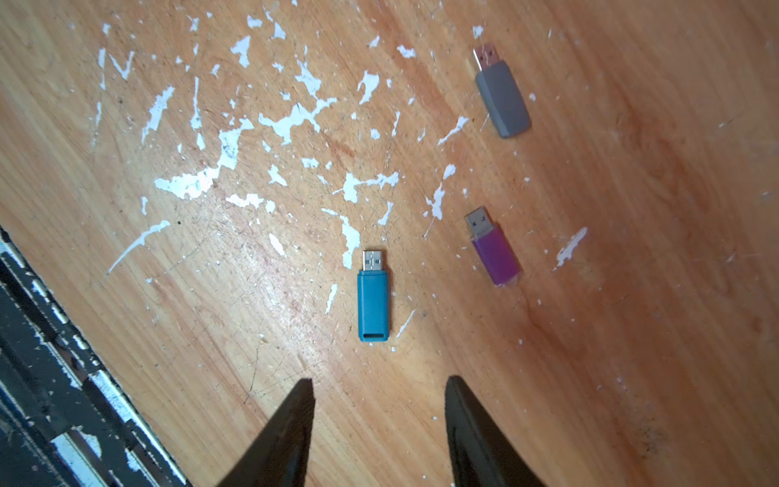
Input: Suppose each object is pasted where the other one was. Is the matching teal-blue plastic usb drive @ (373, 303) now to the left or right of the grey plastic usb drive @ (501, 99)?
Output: right
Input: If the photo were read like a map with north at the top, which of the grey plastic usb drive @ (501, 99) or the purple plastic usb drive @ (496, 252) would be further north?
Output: the grey plastic usb drive
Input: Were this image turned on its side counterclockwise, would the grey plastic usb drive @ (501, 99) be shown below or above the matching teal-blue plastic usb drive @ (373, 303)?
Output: above
